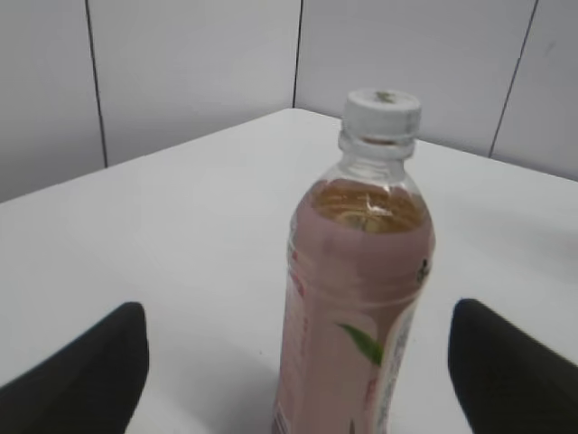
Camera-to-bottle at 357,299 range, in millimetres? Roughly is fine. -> About 177 mm.
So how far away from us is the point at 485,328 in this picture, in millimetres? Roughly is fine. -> About 100 mm.
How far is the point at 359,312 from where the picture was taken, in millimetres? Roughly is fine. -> About 180 mm.
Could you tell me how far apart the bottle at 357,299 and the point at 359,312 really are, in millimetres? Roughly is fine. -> About 6 mm.
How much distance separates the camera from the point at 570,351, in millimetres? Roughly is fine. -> About 355 mm.
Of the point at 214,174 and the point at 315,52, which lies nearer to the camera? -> The point at 214,174.
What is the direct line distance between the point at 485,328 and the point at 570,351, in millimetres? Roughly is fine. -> About 324 mm.
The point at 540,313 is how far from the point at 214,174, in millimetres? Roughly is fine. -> About 404 mm.
